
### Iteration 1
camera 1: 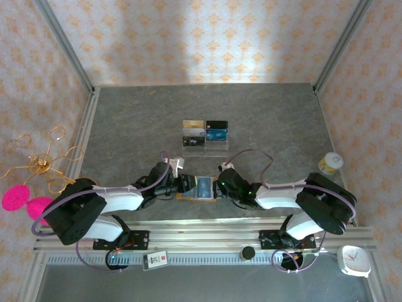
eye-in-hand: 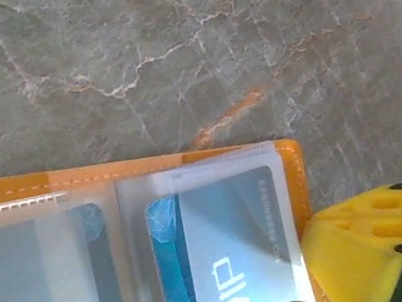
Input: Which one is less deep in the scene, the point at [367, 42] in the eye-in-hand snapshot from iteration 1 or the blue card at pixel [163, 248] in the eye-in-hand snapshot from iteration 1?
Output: the blue card at pixel [163, 248] in the eye-in-hand snapshot from iteration 1
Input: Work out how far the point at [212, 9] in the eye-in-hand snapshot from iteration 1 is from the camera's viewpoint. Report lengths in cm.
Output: 17.0 centimeters

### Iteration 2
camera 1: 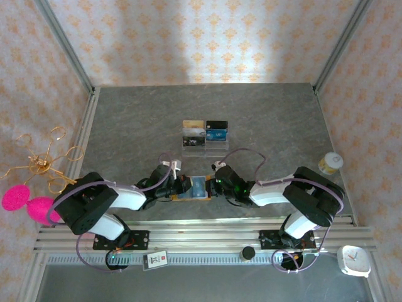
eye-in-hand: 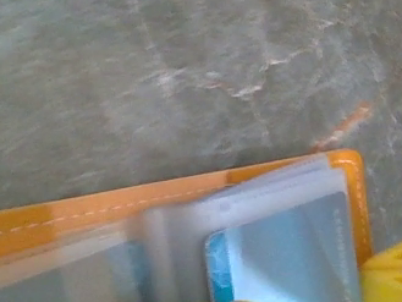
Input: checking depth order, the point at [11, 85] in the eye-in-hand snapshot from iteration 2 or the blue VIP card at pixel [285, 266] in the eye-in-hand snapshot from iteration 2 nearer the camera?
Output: the point at [11, 85] in the eye-in-hand snapshot from iteration 2
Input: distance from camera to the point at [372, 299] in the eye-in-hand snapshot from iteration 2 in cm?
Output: 12.8 centimeters
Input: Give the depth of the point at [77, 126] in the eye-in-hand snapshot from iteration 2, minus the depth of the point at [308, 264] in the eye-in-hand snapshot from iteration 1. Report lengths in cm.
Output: -7.4 centimeters
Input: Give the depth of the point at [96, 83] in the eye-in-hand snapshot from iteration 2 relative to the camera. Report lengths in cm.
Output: 9.8 centimeters
